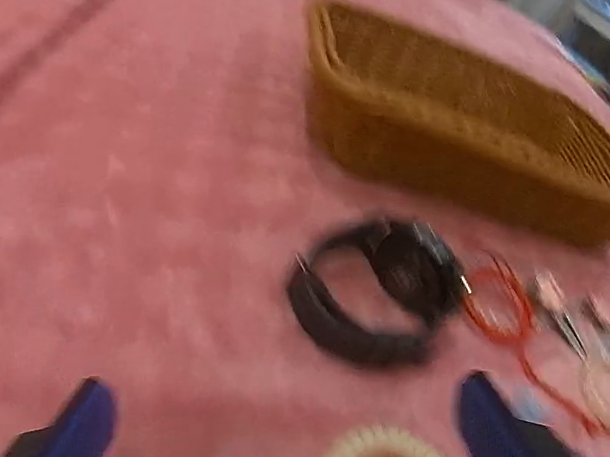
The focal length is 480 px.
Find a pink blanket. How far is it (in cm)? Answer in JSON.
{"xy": [15, 162], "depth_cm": 19.8}
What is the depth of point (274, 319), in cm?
18.6
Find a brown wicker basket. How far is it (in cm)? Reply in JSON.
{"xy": [406, 106], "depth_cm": 22.1}
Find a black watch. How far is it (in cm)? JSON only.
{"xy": [411, 260], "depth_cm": 20.0}
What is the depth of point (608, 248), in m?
0.33
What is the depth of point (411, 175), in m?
0.27
